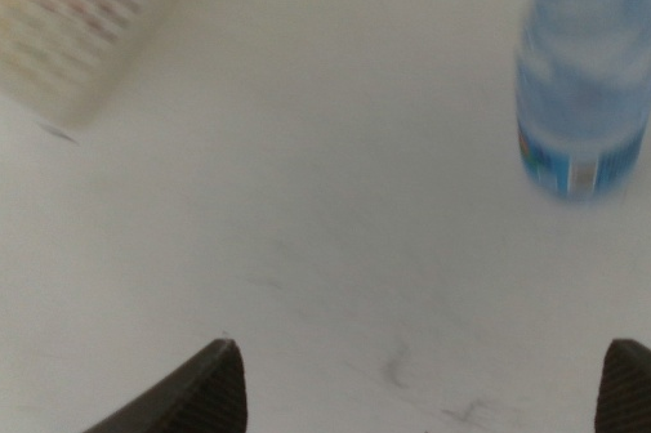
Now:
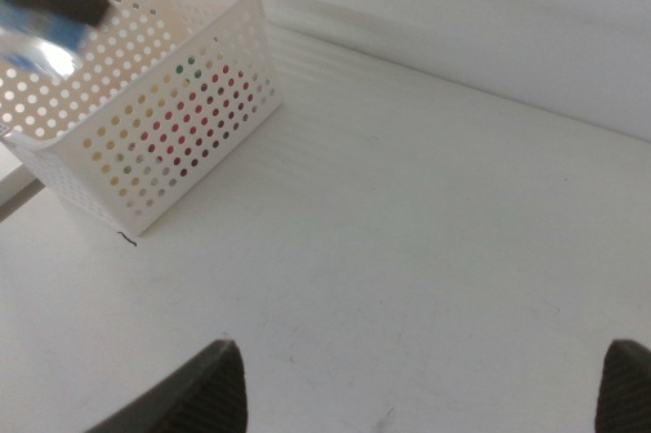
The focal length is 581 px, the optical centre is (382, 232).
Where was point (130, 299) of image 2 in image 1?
[69, 213]
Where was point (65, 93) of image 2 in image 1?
out of view
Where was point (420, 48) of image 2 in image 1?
out of view
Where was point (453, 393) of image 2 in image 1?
[486, 320]
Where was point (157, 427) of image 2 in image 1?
on the gripper
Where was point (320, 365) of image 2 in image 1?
[309, 289]
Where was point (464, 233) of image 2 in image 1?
[495, 92]
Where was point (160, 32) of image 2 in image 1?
out of view
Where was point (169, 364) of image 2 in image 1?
[121, 295]
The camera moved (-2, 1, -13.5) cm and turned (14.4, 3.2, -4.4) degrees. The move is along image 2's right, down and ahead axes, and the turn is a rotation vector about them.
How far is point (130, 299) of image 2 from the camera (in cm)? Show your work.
In image 1: (69, 213)
Lens distortion: small
Corrected for the turn = (69, 213) rotated by (-14.4, -3.2, 4.4) degrees = (16, 336)
Parallax in x = 16 − 130 = -114 px
Pixels from centre = 16 − 382 = -366 px
Depth = (focal length × move right − pixels from centre × move ahead) / parallax = (581 × (-2) − (-366) × (-13.5)) / (-114) = (-1162 − 4941) / (-114) = -6103 / (-114) = 53.5 cm
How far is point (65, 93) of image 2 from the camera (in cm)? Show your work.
In image 1: out of view, so can't triangulate
Estimated depth ≈ 61.9 cm
